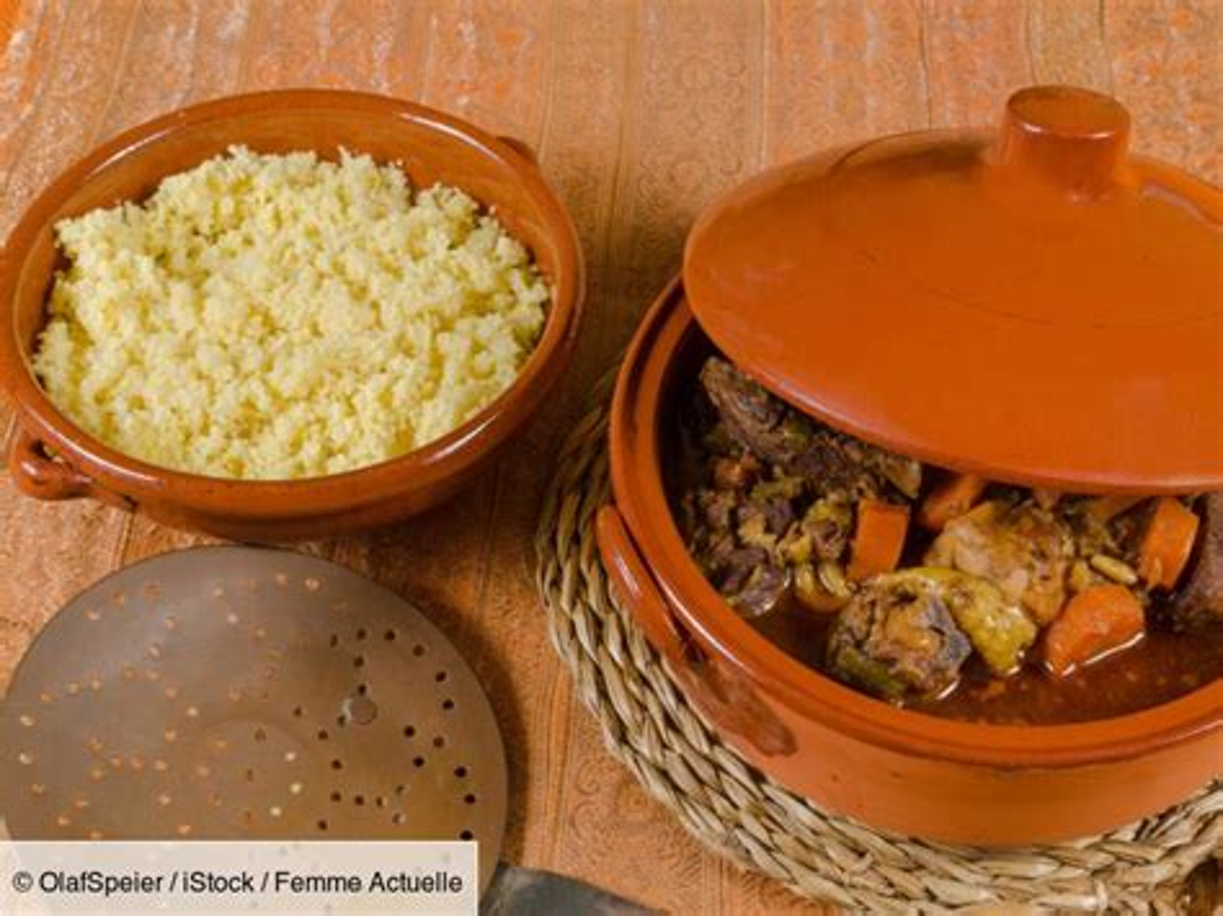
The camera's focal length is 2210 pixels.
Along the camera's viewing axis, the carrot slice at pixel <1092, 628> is 77.3 centimetres out.
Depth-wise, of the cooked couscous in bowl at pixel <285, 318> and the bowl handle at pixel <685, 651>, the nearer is the bowl handle.
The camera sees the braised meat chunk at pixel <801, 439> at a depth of 80.5 centimetres.
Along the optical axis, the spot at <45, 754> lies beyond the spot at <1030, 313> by 14.6 centimetres.
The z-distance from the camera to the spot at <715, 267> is 78.3 centimetres.
